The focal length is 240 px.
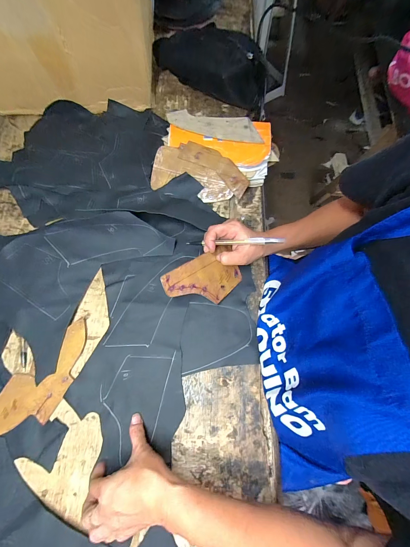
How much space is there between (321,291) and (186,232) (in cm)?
26.5

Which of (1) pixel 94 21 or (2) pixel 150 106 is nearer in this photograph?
(1) pixel 94 21

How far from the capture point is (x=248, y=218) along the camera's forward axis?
0.467 m

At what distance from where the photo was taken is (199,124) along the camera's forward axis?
0.481 meters

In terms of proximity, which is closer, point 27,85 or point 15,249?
point 15,249

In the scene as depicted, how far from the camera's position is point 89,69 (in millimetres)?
463

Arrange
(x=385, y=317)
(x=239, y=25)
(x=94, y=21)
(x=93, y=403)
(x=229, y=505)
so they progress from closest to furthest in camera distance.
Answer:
(x=385, y=317)
(x=229, y=505)
(x=93, y=403)
(x=94, y=21)
(x=239, y=25)

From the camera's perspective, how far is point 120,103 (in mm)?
536

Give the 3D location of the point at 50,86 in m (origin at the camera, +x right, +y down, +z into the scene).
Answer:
(-0.311, -0.376, 0.483)

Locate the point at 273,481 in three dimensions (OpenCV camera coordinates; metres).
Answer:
(0.094, 0.286, 0.329)

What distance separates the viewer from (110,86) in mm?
499

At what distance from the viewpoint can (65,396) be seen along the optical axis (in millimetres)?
360

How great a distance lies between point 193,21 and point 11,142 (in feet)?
1.914

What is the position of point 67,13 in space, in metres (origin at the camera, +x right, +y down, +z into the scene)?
(-0.220, -0.417, 0.385)

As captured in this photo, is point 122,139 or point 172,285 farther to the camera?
point 122,139

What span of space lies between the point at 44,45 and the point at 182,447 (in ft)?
2.288

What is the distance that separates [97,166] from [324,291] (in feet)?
1.598

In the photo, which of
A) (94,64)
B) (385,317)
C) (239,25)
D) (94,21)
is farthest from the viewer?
(239,25)

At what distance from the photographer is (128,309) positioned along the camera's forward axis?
1.326 ft

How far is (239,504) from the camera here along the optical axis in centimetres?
26.1

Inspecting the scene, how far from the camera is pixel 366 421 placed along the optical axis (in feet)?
0.648

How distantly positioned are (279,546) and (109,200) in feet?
1.770

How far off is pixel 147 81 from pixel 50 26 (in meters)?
0.175
